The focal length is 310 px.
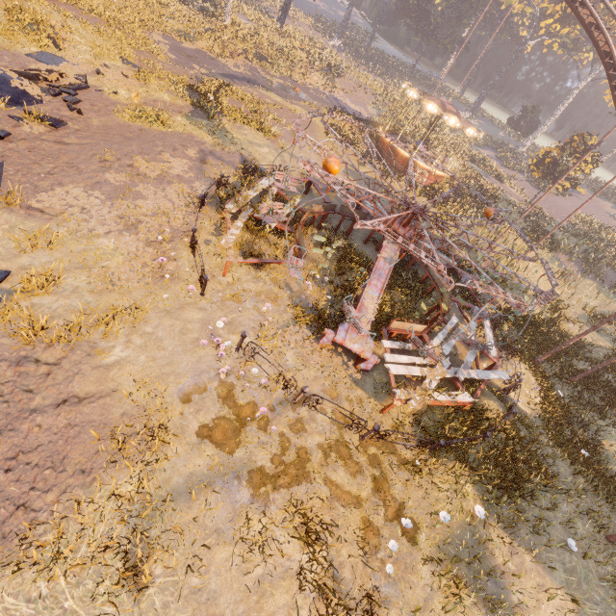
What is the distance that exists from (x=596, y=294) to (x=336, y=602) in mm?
27746

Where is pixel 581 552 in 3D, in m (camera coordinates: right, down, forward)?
(6.90, 6.17, 7.76)

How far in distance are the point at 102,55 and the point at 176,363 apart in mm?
18904

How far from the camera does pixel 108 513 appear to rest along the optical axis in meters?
5.21

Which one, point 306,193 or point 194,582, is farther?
point 306,193

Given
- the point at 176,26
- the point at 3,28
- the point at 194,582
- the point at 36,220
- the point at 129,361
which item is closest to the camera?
the point at 194,582

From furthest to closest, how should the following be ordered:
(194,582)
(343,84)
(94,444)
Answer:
(343,84)
(94,444)
(194,582)

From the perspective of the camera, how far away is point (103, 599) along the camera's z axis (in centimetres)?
462

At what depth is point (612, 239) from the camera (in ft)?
107

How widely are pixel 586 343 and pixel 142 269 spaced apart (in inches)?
934

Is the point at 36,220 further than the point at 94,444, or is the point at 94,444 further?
the point at 36,220

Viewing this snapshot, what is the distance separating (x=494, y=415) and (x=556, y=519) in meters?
2.84

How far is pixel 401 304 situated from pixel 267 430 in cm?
839

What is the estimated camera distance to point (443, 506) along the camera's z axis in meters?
7.49

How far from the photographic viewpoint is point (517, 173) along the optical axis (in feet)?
140

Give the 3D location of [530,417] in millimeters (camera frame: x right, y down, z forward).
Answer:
(8969, 4398, 12398)

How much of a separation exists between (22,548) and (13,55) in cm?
1882

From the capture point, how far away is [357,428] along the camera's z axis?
7699mm

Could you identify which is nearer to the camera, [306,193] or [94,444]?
[94,444]

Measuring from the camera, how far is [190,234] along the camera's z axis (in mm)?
10117

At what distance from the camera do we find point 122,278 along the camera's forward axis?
7930mm

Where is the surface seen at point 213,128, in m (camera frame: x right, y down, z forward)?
(-5.00, -9.46, 16.23)

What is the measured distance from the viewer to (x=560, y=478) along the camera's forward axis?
9.26 meters
